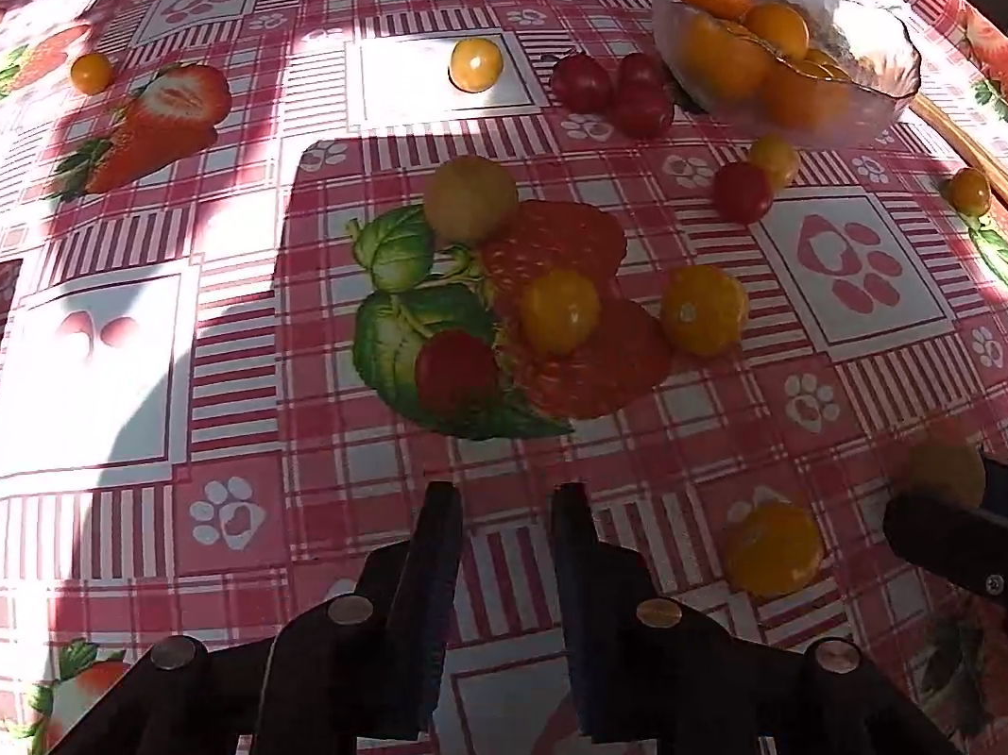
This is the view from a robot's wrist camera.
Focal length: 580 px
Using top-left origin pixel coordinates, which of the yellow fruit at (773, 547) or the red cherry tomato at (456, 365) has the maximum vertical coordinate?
the yellow fruit
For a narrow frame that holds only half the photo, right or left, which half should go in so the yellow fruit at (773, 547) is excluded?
left
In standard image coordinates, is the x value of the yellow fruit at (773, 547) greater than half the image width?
yes
